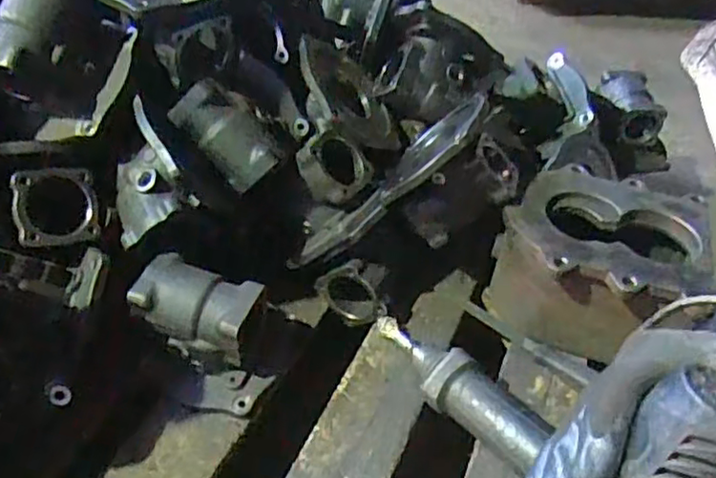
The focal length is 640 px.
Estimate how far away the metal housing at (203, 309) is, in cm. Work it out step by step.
Edges: (132, 285), (245, 324)
Physical size ≈ 13.0 cm
Size in pixels = √((245 - 132)² + (324 - 285)²) = 120 px
Distance = focal length · physical size / size in pixels = 640 · 13.0 / 120 = 69.3 cm
